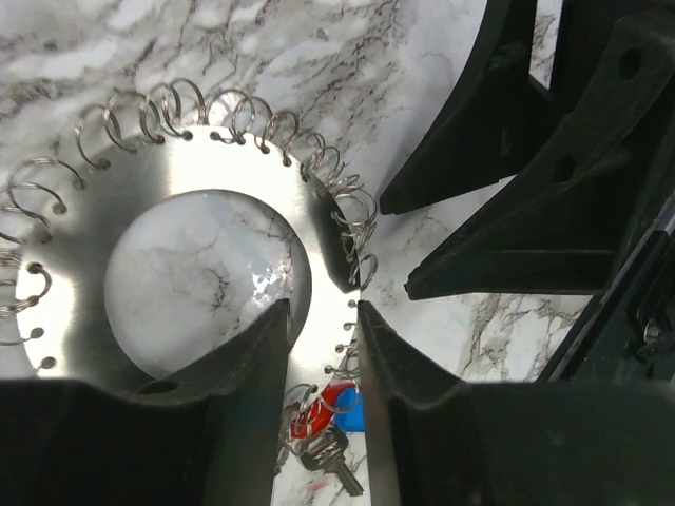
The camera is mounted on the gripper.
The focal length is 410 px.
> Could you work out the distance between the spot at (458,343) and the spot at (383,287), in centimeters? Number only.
7.1
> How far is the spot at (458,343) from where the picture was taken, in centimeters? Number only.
26.3
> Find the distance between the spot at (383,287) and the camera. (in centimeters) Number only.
23.1
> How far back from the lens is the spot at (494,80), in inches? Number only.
7.0
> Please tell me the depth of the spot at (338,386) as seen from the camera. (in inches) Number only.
8.5
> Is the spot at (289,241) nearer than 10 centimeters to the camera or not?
nope
